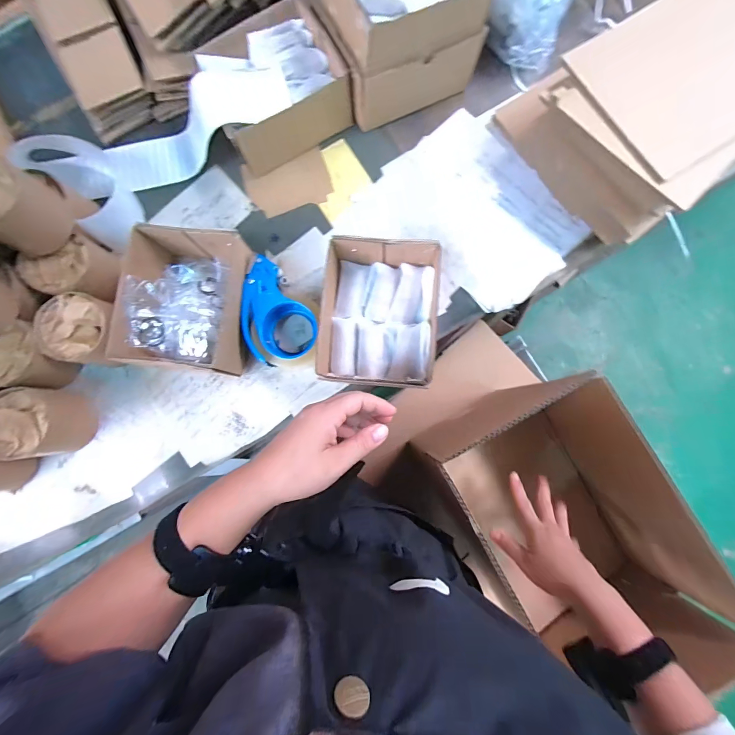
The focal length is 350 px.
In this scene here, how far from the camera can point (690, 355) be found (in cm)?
122.9

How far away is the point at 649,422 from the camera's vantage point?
119.5cm

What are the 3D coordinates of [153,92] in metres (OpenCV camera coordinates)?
(-0.320, -0.412, 0.522)

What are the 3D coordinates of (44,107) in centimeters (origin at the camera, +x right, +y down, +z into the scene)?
(-54.2, -43.7, 58.6)

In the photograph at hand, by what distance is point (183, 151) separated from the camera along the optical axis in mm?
574

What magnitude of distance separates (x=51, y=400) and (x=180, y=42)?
544mm

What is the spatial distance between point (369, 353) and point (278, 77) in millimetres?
422

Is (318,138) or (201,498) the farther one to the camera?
(318,138)

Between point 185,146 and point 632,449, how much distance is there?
79.3cm

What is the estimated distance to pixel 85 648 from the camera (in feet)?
0.727

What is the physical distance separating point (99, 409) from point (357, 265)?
43.3cm

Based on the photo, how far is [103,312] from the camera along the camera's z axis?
47.1cm

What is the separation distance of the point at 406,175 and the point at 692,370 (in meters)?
1.318

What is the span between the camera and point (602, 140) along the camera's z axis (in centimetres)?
44.5

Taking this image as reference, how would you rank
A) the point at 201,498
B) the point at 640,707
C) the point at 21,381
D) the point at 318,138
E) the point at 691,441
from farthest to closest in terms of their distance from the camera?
the point at 691,441 > the point at 318,138 > the point at 21,381 > the point at 640,707 > the point at 201,498

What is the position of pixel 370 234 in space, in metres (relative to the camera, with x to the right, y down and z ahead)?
(0.005, -0.205, 0.536)

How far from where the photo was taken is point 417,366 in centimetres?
47.6

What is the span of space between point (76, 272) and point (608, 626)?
2.473 feet

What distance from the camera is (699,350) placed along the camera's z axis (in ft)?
4.049

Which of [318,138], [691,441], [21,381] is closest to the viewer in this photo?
[21,381]

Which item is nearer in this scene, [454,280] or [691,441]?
[454,280]

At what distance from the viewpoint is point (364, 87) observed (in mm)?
486

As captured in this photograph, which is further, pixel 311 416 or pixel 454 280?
pixel 454 280
